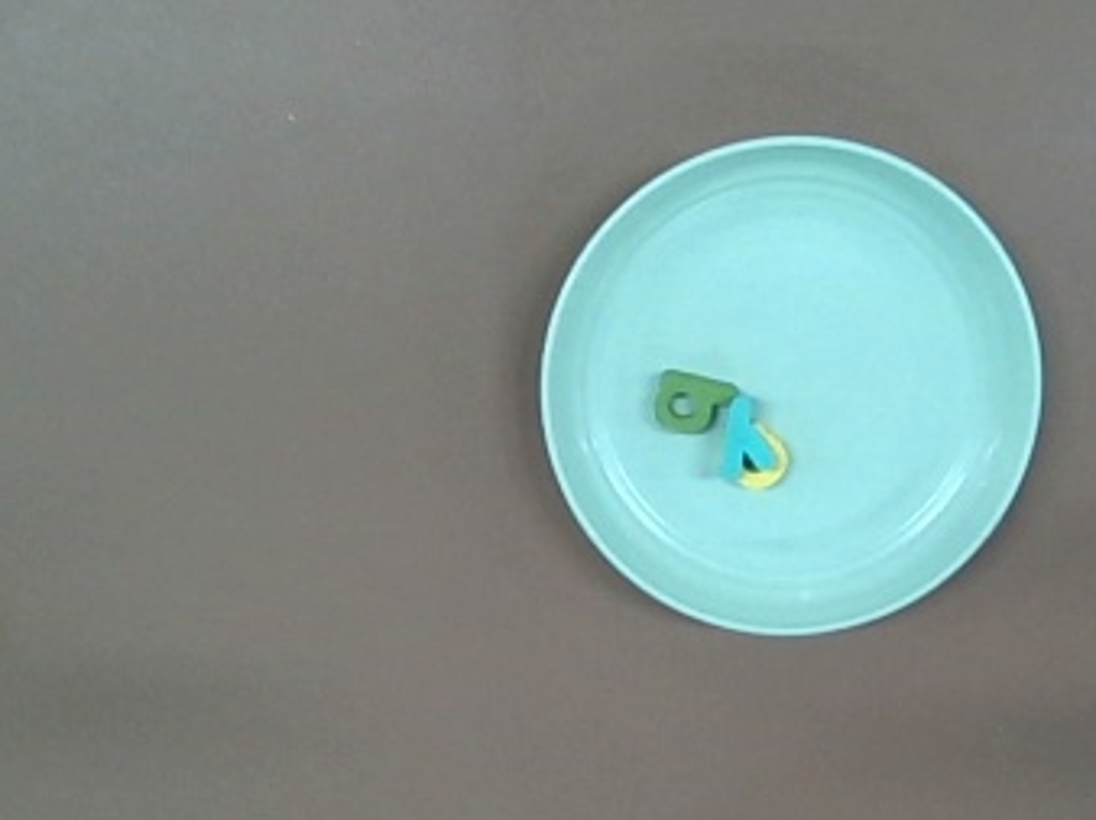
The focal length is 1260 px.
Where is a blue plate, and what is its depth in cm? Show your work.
Position in the image: (815, 273)
Opposite edges: (543, 385), (1039, 385)
Apparent span = 1039 - 543 = 496 px
Physical span ≈ 19.8 cm
Distance = focal length · physical span / apparent span = 1260 · 19.8 / 496 = 50.3 cm
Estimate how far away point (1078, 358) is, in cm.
51.9
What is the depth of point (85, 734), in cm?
57.0
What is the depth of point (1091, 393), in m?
0.523
